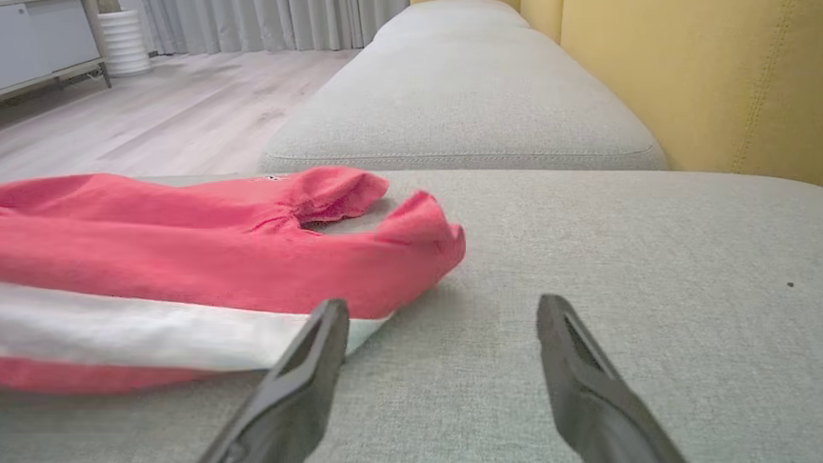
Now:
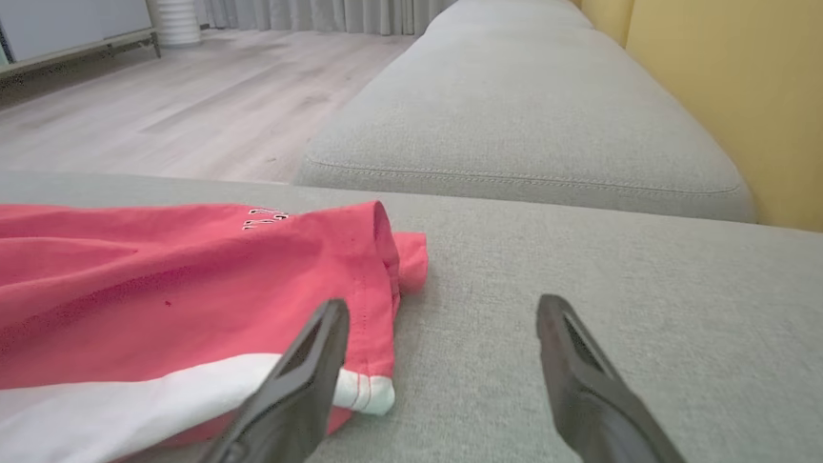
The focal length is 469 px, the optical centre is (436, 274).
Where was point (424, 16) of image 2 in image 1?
[371, 29]
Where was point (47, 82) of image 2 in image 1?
out of view
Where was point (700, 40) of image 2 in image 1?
[618, 28]
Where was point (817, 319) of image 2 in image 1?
[689, 224]
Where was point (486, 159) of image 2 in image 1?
[429, 141]
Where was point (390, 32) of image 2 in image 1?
[339, 47]
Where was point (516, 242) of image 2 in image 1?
[450, 192]
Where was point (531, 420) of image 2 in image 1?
[456, 300]
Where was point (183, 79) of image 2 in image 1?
[136, 106]
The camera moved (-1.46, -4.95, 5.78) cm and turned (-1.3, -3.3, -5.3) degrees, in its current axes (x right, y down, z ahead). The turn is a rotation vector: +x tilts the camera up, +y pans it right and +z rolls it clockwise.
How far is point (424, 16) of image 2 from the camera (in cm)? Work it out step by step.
Same point in image 1: (371, 29)
Lens distortion: small
Without the rotation = (371, 29) rotated by (1.3, 3.3, 5.3) degrees = (421, 13)
Disparity in x = 421 - 424 = -3 px, too small to triangulate
Estimated depth ~ 335.9 cm
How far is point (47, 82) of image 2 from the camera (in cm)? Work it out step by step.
Same point in image 1: out of view, so can't triangulate
Estimated depth ~ 225.2 cm
